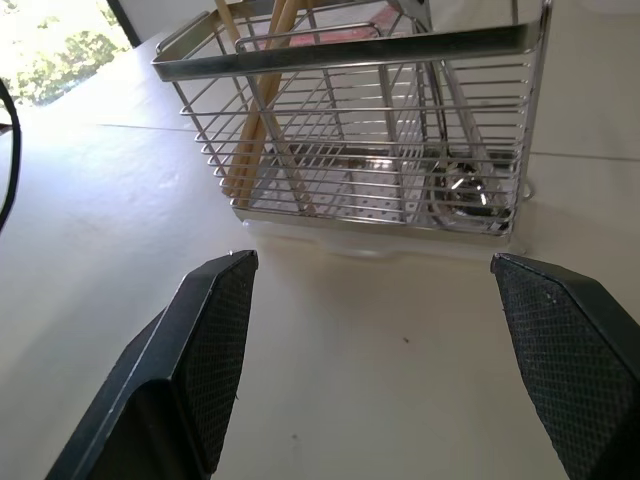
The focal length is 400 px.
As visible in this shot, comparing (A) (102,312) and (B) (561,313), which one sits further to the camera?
(A) (102,312)

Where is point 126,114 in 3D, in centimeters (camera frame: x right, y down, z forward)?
(-28.2, -18.9, 58.5)

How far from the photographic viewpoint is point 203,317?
0.066 metres

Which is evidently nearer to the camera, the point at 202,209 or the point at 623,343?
the point at 623,343

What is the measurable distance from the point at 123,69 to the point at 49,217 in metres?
0.452

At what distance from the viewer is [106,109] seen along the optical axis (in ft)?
2.055

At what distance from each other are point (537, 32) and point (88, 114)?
67.6 cm

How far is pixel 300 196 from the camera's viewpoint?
0.287 metres

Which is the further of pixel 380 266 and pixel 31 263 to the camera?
pixel 31 263

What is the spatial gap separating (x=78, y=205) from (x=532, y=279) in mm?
466

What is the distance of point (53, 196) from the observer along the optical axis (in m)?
0.460

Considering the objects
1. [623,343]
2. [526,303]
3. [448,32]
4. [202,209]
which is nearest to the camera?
[623,343]

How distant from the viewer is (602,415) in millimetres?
61

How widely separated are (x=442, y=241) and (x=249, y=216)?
151 mm

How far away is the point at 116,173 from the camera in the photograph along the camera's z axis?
0.460 meters

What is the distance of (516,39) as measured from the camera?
144 mm

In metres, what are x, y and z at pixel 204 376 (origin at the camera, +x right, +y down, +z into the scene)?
(-0.018, 0.022, 0.064)

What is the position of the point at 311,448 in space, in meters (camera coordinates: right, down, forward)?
(-0.002, 0.097, 0.184)

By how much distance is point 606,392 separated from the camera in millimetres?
60

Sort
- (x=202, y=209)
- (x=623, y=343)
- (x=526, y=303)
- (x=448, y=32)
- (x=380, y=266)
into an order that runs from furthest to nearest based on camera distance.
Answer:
(x=202, y=209) > (x=380, y=266) > (x=448, y=32) > (x=526, y=303) > (x=623, y=343)

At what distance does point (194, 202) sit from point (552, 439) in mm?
350

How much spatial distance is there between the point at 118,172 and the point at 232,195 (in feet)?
0.767

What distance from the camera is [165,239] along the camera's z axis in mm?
347
